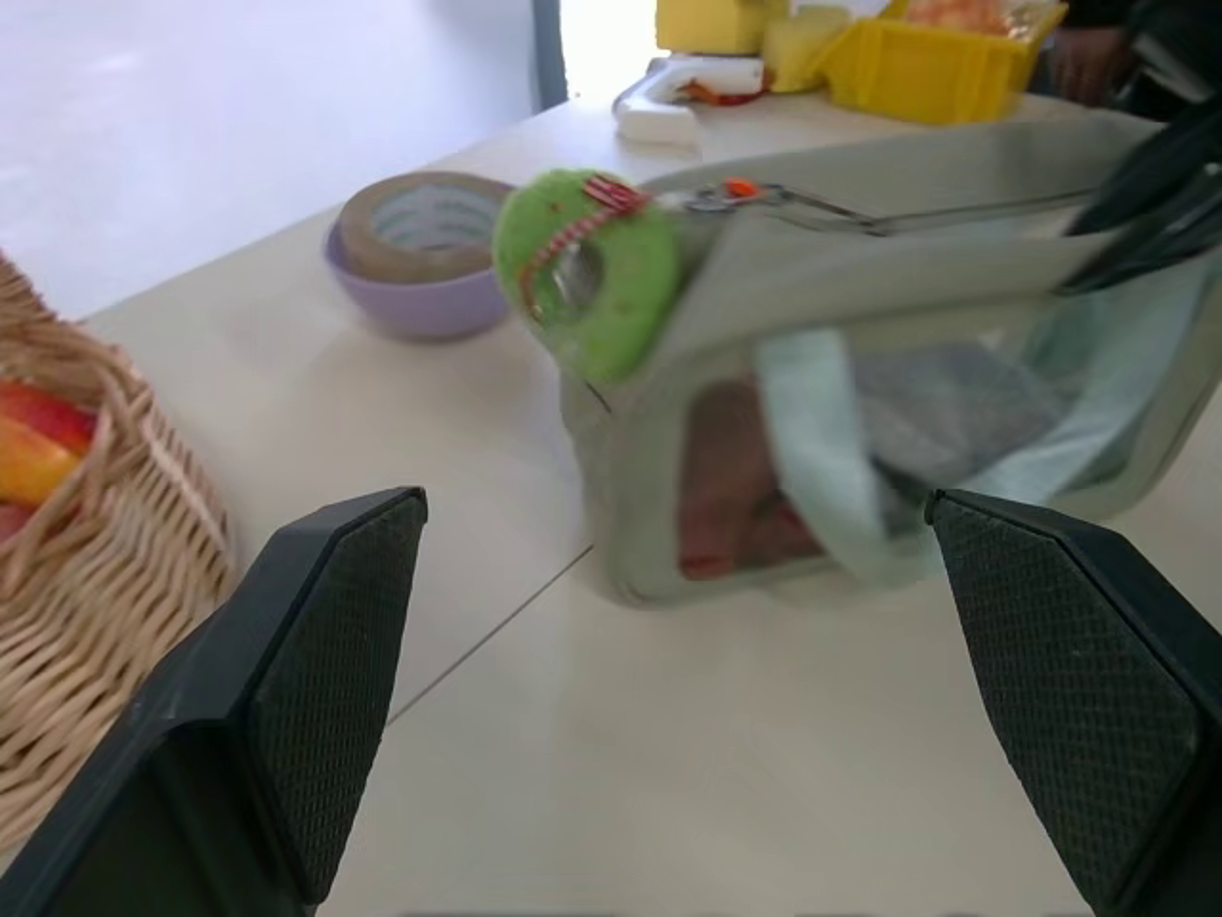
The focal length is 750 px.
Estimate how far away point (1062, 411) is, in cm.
26.5
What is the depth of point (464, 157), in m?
0.657
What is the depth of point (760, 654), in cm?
29.0
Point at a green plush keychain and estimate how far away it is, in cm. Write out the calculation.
Pixel: (583, 249)
Endpoints: (542, 338), (629, 186)
Apparent size = √((629 − 542)² + (338 − 186)²) = 175 px
Real size ≈ 5.6 cm
Depth = focal length × real size / apparent size = 750 × 5.6 / 175 = 24.0 cm
